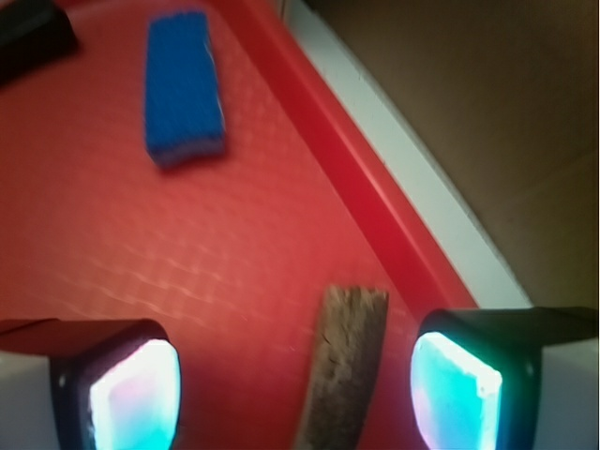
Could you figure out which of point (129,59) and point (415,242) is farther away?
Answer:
Point (129,59)
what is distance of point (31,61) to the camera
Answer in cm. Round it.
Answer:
12 cm
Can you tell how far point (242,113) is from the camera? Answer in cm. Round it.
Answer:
14 cm
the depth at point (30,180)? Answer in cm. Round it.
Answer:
11 cm
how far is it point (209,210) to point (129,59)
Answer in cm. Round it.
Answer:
8 cm
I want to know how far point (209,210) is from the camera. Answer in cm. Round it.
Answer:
12 cm
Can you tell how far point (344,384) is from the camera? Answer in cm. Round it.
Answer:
9 cm
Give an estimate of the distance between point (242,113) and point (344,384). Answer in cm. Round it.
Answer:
11 cm
